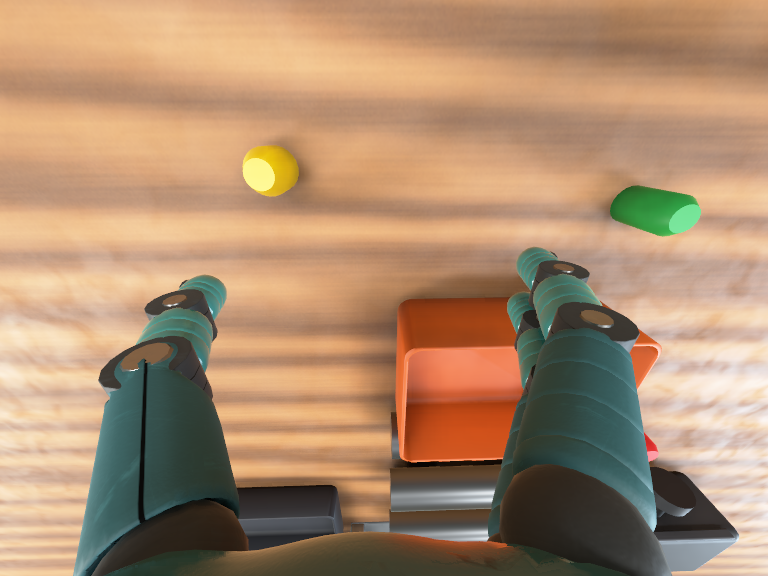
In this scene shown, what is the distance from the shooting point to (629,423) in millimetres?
46

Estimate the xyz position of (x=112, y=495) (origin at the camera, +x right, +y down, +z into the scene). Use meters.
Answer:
(-0.044, 0.034, 0.045)

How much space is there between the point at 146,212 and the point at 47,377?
0.207m

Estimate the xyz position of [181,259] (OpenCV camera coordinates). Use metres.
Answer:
(-0.144, -0.020, 0.195)

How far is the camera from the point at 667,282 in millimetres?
214

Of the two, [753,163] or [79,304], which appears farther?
[79,304]

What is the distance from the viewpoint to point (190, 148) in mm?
161

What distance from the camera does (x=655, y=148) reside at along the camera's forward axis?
0.551 ft

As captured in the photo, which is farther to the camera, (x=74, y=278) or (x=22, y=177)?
(x=74, y=278)

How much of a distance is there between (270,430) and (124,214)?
233 millimetres

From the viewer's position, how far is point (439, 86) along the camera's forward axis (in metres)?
0.150

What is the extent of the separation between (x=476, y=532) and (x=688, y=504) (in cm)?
22.1

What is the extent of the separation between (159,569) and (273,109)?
183mm

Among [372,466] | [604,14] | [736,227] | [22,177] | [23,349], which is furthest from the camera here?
[372,466]

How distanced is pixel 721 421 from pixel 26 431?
740 millimetres

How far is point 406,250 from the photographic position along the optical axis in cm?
19.6

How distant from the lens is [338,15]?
0.135 metres

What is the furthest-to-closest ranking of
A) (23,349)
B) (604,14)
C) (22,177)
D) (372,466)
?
(372,466)
(23,349)
(22,177)
(604,14)

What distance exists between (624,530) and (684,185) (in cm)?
24.2

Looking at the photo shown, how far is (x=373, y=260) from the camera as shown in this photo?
0.652 ft

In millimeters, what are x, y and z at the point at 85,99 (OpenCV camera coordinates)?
(-162, -102, 149)

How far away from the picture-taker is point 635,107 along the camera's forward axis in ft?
0.516

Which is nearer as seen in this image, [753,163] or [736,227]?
[753,163]
